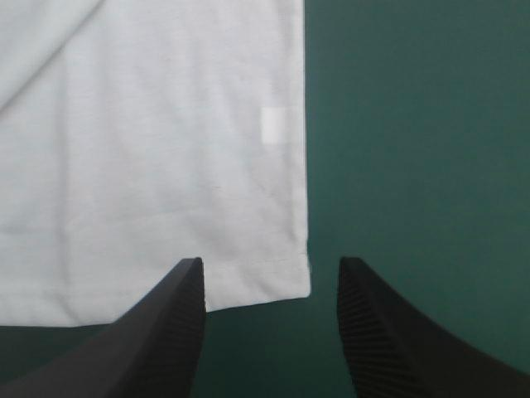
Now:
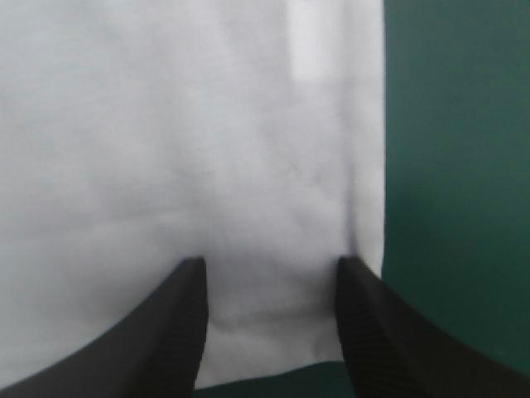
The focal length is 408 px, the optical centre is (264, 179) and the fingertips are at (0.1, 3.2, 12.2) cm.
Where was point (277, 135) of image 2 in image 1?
[253, 170]
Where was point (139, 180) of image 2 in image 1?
[179, 190]
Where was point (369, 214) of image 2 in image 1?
[299, 211]
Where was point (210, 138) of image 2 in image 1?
[220, 169]
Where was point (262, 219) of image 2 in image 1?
[243, 213]
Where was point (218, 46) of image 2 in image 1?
[228, 127]
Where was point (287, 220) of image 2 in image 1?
[256, 214]
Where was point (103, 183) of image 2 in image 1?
[160, 192]
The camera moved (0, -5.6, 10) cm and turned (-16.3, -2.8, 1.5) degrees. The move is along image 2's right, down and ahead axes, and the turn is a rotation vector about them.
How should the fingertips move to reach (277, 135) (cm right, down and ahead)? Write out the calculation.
Match in image 1: (253, 170)
Lens distortion: small
Corrected for the turn = (253, 170) rotated by (16.3, 2.8, -1.5) degrees = (271, 50)
Parallax in y = 50 − 135 = -85 px
Pixels from centre = 50 − 179 = -129 px
Depth = (focal length × move down − pixels from centre × move ahead) ÷ parallax = (408 × (-5.6) − (-129) × 10) ÷ (-85) = (-2284.8 − (-1290)) ÷ (-85) = -994.8 ÷ (-85) = 11.7 cm
Right of the camera = (x − centre x) × depth ÷ focal length = (277 − 264) × 11.7 ÷ 408 = 0.4 cm
Down from the camera = (y − centre y) × depth ÷ focal length = (135 − 179) × 11.7 ÷ 408 = -1.3 cm
From the fingertips = (right, down, depth) − fingertips = (0.4, -1.3, 11.7) − (0.1, 3.2, 12.2) = (0.3, -4.5, -0.5) cm
Would closing now pinch that exact spot? no
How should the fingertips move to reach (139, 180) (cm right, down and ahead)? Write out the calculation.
Match in image 1: (179, 190)
Lens distortion: small
Corrected for the turn = (179, 190) rotated by (16.3, 2.8, -1.5) degrees = (196, 74)
Parallax in y = 74 − 180 = -106 px
Pixels from centre = 74 − 179 = -105 px
Depth = (focal length × move down − pixels from centre × move ahead) ÷ parallax = (408 × (-5.6) − (-105) × 10) ÷ (-106) = (-2284.8 − (-1050)) ÷ (-106) = -1234.8 ÷ (-106) = 11.6 cm
Right of the camera = (x − centre x) × depth ÷ focal length = (139 − 264) × 11.6 ÷ 408 = -3.6 cm
Down from the camera = (y − centre y) × depth ÷ focal length = (180 − 179) × 11.6 ÷ 408 = 0.0 cm
From the fingertips = (right, down, depth) − fingertips = (-3.6, 0.0, 11.6) − (0.1, 3.2, 12.2) = (-3.7, -3.2, -0.6) cm
Would closing now pinch that exact spot? no
